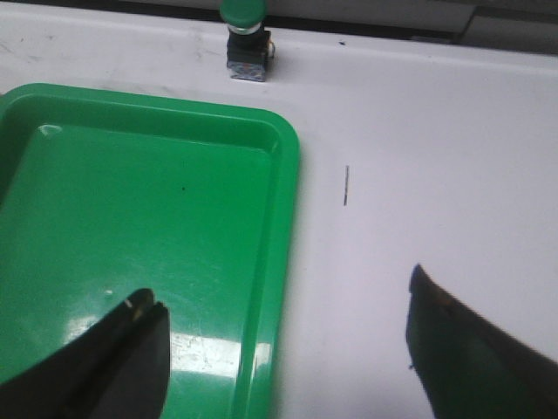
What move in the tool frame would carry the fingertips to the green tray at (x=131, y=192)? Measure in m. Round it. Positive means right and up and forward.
[-0.13, -0.05, 0.24]
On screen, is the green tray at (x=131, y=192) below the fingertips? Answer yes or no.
No
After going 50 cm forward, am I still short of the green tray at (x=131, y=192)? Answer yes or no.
No
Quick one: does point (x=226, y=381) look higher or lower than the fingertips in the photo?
Lower
